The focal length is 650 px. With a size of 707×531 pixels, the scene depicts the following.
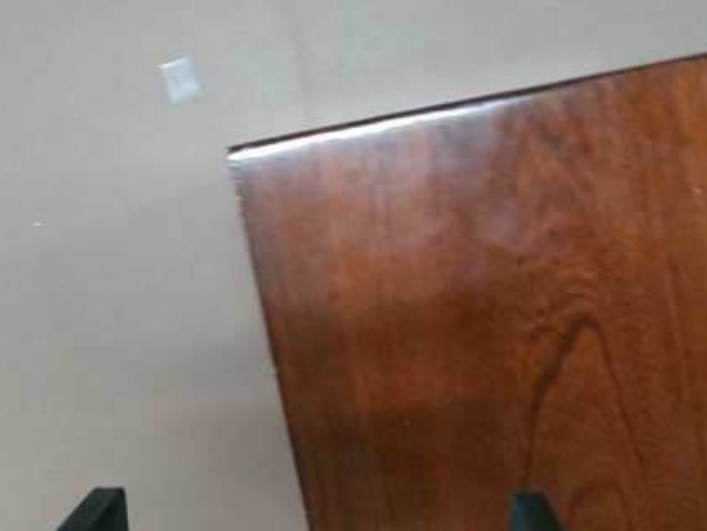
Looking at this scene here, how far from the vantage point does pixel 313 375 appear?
32.5 cm

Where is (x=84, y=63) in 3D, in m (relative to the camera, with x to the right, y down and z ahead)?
(-0.210, -0.158, 0.503)

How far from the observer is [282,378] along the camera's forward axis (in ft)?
1.070

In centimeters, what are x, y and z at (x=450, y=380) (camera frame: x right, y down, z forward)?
(4.9, 5.8, 32.8)

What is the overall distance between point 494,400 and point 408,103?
0.271 metres

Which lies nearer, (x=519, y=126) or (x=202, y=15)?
(x=519, y=126)

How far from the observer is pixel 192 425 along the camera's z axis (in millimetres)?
538

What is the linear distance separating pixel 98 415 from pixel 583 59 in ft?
1.594

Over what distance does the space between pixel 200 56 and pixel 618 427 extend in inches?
15.44

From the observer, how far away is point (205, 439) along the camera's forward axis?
54.0 cm

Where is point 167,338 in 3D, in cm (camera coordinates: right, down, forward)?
(-15.5, 6.1, 53.0)

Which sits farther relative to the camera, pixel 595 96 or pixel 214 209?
pixel 214 209

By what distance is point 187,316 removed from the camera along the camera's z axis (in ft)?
1.733

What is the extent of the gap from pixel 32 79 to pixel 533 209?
403 mm

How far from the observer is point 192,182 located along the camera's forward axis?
517 mm

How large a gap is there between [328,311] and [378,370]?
0.039 meters

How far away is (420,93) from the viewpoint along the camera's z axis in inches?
20.31

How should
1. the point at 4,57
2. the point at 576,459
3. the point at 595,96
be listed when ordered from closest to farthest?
the point at 595,96
the point at 576,459
the point at 4,57

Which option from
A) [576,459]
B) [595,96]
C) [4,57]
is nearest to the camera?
[595,96]

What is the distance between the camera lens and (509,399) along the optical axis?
0.330 meters

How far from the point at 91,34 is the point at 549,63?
355 mm

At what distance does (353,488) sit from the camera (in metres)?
0.334

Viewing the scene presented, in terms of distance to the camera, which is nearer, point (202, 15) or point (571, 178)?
point (571, 178)
